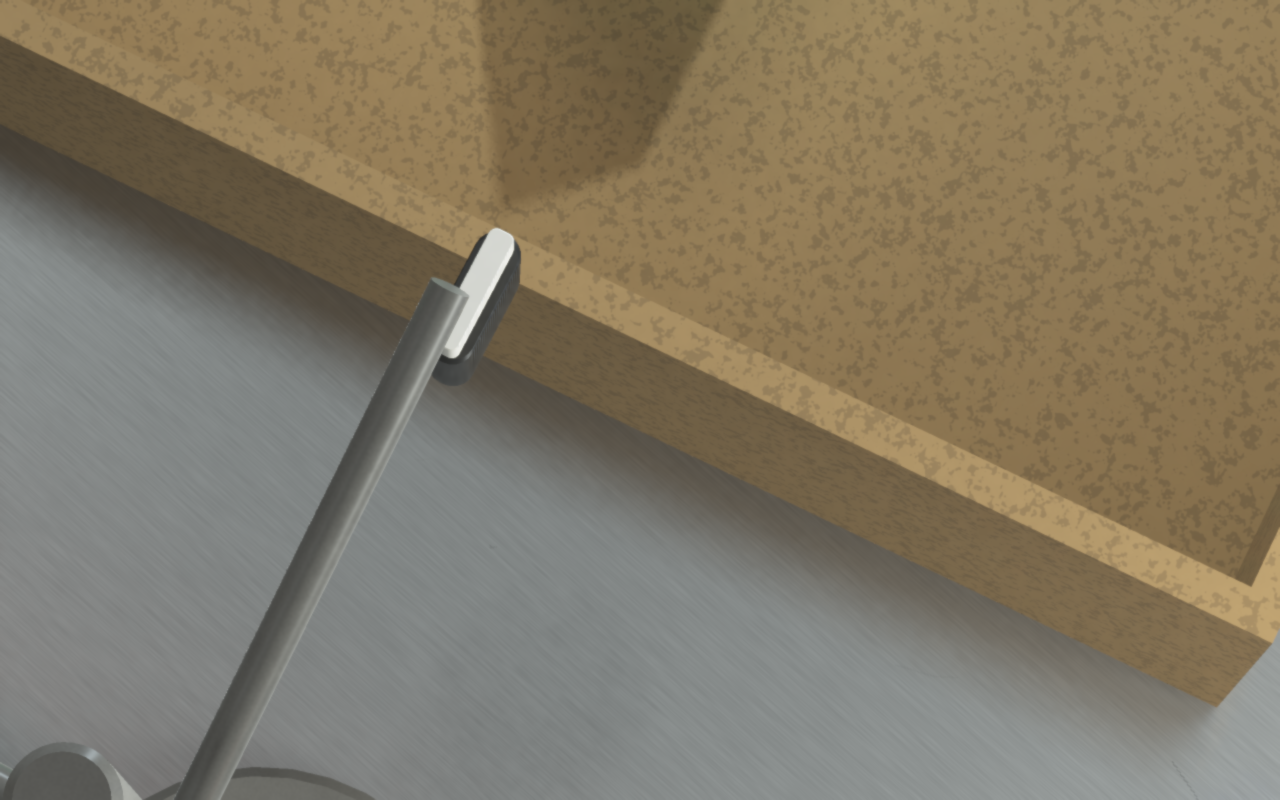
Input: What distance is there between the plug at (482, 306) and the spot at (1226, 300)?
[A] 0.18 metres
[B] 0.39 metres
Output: B
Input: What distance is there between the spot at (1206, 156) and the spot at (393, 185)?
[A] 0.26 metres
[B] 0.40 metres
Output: A
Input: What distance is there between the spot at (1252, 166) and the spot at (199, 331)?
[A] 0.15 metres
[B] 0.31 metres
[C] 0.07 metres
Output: B
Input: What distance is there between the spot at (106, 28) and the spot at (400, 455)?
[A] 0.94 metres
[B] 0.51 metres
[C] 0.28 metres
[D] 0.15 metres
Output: D
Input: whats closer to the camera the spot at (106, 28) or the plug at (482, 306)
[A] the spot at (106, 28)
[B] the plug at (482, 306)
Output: B
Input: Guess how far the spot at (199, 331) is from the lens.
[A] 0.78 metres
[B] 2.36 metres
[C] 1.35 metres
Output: C
